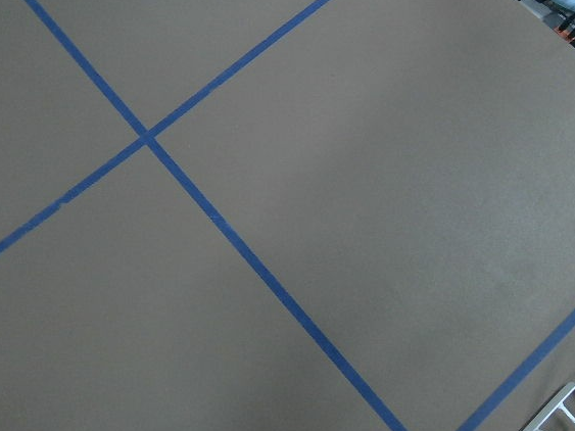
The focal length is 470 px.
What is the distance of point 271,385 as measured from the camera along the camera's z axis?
0.411 m

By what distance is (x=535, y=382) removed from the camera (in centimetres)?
41.0

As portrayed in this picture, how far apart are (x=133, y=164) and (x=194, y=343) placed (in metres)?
0.182

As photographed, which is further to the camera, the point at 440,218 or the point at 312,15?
the point at 312,15

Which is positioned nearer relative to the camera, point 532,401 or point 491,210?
point 532,401

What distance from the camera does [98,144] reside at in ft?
1.538

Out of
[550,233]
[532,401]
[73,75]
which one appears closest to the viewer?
[532,401]

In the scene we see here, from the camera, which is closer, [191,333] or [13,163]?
[191,333]

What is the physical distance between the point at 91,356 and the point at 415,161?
34.9 cm

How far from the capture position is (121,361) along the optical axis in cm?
41.7

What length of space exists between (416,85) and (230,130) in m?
0.196

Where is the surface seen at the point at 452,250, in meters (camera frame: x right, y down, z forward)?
(0.154, 0.033, 0.439)

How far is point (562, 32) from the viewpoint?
0.578 meters

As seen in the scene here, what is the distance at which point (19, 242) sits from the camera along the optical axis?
0.444 meters

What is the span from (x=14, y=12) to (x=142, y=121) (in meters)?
0.199

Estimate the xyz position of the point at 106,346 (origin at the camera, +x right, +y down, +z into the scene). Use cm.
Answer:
(-16.0, 11.6, 42.1)

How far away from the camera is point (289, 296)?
1.412ft

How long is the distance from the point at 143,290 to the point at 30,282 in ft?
0.345

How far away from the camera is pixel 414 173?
459mm

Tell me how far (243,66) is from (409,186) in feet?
0.687

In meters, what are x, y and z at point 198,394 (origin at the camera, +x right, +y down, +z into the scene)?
(-0.076, 0.154, 0.410)

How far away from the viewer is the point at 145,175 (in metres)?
0.461

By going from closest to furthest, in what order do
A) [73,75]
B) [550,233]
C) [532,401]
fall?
[532,401] < [550,233] < [73,75]
